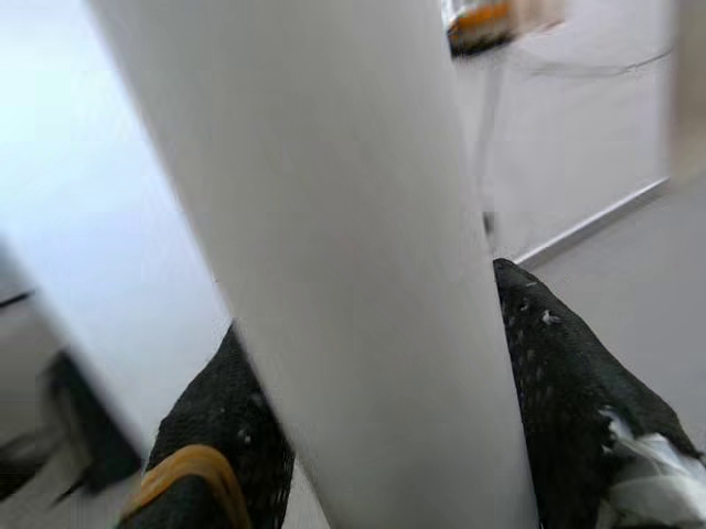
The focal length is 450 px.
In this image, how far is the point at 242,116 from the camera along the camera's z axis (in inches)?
2.39

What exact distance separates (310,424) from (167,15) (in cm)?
5.6

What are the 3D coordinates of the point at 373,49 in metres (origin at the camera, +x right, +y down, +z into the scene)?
(0.003, -0.028, 0.058)

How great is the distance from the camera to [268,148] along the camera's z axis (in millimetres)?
61

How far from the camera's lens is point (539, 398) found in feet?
0.202

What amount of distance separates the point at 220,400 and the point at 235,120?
0.128 feet

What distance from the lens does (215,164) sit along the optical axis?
6.6 centimetres

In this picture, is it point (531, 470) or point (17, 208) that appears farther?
point (17, 208)

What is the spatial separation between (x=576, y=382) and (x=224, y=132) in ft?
0.191

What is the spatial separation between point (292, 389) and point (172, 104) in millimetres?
44

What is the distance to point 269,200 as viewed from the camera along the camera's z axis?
0.064 m

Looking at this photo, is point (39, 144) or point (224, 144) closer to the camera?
point (224, 144)

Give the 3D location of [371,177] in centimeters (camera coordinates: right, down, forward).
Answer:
(0.2, -1.2, 6.3)

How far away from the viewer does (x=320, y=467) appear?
61 millimetres

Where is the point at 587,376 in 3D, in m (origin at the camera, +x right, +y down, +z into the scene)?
(0.030, 0.015, 0.057)

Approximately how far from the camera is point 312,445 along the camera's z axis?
62mm

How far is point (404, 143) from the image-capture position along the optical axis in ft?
0.208

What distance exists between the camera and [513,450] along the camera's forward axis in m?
0.064
